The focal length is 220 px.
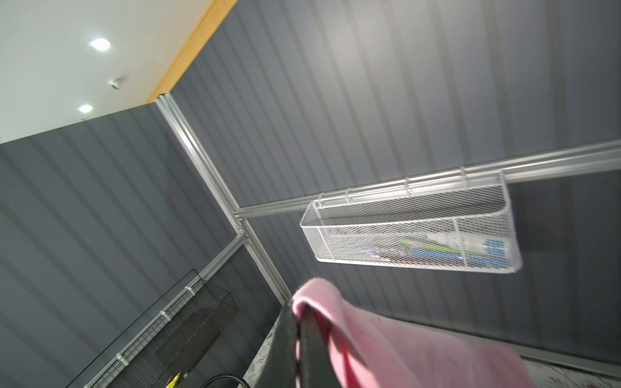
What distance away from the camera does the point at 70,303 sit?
537mm

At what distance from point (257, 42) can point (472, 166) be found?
0.501 m

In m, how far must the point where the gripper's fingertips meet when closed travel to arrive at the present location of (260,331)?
0.992

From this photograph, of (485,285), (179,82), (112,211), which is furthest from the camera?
(179,82)

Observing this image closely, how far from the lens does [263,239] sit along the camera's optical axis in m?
0.912

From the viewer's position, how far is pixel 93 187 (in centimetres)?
60.1

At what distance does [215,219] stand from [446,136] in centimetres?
76.6

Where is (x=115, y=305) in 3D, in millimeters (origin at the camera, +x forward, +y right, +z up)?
(596, -501, -300)

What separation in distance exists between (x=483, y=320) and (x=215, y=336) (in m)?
0.728

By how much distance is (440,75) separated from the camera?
35.9 centimetres

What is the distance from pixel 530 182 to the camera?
1.211 feet

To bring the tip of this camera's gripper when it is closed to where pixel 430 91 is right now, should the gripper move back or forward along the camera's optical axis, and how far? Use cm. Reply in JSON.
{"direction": "forward", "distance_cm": 28.2}

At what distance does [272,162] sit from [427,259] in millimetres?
454

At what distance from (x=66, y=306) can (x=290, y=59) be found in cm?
76.8

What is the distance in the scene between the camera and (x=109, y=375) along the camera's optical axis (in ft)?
1.820

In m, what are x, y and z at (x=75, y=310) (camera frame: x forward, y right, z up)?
(0.541, -0.553, -0.286)

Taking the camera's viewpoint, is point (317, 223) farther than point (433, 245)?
Yes

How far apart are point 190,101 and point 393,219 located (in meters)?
0.689

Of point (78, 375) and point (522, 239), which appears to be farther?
point (78, 375)

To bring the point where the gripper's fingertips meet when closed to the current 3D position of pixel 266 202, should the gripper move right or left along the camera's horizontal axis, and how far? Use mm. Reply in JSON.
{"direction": "left", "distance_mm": 112}

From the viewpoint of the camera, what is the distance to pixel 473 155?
0.391m

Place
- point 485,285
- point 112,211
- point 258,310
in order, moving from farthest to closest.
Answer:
1. point 258,310
2. point 112,211
3. point 485,285

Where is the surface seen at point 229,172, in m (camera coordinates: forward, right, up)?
(0.801, -0.254, 0.054)

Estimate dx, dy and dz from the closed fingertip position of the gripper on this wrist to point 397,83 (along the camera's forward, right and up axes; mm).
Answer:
(301, 181, 228)

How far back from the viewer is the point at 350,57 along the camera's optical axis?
41.2 centimetres

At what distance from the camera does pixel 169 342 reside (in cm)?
64.3
